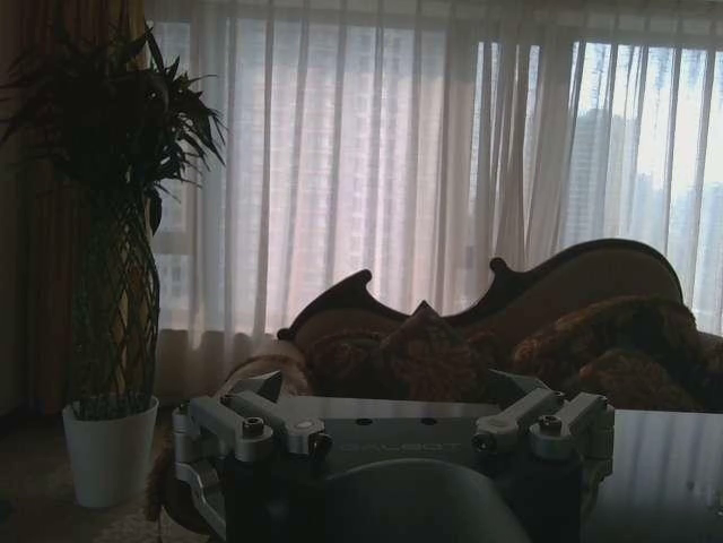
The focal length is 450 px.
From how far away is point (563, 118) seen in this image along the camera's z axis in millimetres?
2437

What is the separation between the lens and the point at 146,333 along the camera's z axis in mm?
1708

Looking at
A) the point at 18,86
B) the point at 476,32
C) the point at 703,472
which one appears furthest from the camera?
the point at 476,32

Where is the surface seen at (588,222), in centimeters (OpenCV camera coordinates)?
(125.6, -30.9, 248.3)

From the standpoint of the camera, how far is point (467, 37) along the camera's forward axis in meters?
2.364

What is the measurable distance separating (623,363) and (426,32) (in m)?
1.895

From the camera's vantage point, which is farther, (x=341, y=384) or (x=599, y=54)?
(x=599, y=54)

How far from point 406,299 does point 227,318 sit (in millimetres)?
984

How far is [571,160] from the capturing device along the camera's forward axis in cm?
245.5

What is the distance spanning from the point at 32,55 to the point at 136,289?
1.361 meters

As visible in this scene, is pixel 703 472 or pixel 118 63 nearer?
pixel 703 472

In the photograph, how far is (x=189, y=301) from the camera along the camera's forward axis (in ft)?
8.008

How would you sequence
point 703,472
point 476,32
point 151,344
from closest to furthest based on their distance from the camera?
point 703,472 < point 151,344 < point 476,32

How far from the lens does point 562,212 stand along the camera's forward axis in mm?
2474

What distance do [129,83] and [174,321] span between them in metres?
1.362

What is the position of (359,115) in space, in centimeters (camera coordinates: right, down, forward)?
(-2.3, -86.3, 237.6)

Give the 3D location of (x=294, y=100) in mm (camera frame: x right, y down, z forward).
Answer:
(-371, -942, 2357)

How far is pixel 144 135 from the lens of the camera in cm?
158.7

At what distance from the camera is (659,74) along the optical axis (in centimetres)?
243.6

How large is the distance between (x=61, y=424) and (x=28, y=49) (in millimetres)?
1813

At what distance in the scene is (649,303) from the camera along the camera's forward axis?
1.608 meters

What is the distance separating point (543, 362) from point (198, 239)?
5.983 ft

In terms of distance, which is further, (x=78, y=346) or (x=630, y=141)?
(x=630, y=141)
